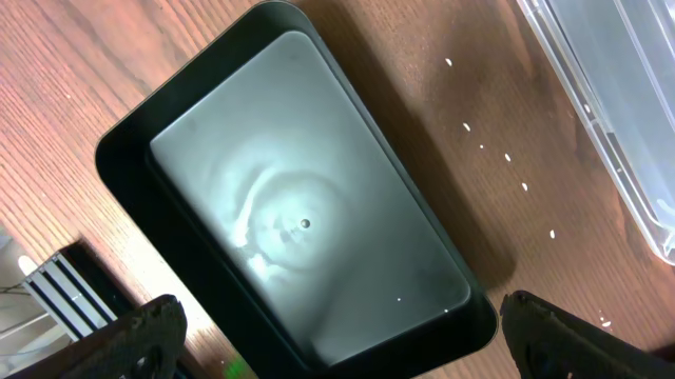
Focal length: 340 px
The distance between the lens and the black tray @ x=126, y=158 is 26.5 cm.
Along the camera's viewing axis, pixel x=370, y=68 is 24.1 cm out.
Looking through the camera, pixel x=157, y=73 is about 26.3 cm away.
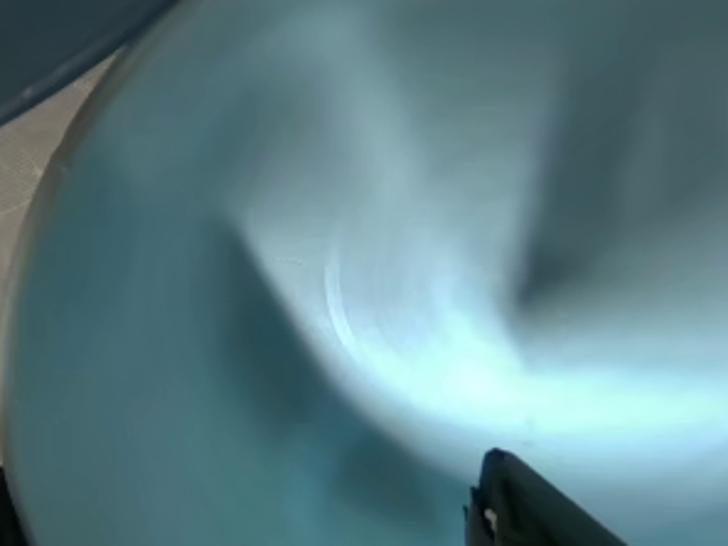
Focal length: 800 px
The distance between the lens and pixel x=252, y=261 is 10.5 cm.
Along the camera's viewing axis, pixel x=242, y=466 is 10.7 cm out.
Looking through the camera, pixel x=311, y=65 is about 8.9 cm away.
